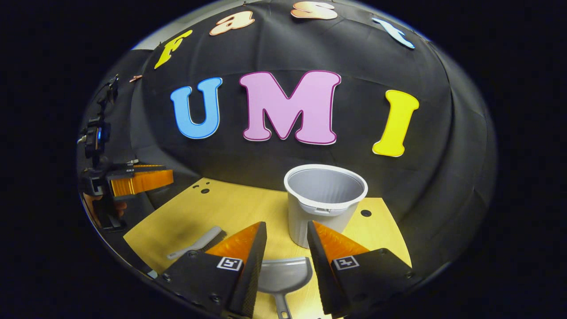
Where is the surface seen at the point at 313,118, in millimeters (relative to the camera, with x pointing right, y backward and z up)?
(103, -473, 177)

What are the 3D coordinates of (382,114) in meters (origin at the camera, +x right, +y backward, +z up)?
(0.350, -0.392, 0.195)

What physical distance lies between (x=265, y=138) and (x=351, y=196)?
390mm

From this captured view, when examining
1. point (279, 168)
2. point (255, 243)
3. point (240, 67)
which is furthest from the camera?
point (279, 168)

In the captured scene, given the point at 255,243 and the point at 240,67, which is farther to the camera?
the point at 240,67

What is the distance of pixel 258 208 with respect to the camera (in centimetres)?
55.7

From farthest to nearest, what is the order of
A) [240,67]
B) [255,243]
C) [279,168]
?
1. [279,168]
2. [240,67]
3. [255,243]

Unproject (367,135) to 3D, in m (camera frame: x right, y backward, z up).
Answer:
(0.310, -0.451, 0.116)

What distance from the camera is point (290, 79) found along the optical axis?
1.344 ft

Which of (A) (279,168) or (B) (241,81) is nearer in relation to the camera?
(B) (241,81)

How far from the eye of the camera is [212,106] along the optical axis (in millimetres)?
491

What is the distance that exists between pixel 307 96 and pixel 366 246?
1.989ft

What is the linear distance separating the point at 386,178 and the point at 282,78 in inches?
25.12

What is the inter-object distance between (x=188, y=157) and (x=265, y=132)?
0.508 m

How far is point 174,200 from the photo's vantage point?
0.553 meters

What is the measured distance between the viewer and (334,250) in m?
0.085

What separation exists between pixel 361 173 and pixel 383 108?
0.320 metres

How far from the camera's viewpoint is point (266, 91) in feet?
1.463

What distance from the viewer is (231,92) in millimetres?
457

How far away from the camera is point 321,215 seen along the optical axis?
0.853ft

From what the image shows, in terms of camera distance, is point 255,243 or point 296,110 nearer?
point 255,243

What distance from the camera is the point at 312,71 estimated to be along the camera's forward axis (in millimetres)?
374

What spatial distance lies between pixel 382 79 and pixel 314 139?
0.377 metres
